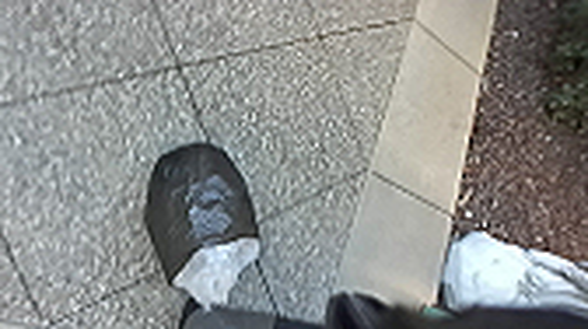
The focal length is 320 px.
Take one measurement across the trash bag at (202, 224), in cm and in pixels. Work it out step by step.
Actual size ≈ 39.1 cm
Edge pixels: (178, 152), (227, 299)
Apparent size = sqrt((227 - 178)^2 + (299 - 152)^2) = 155 px
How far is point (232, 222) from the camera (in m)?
0.759
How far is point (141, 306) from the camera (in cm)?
88.3
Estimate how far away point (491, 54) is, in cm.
181.5
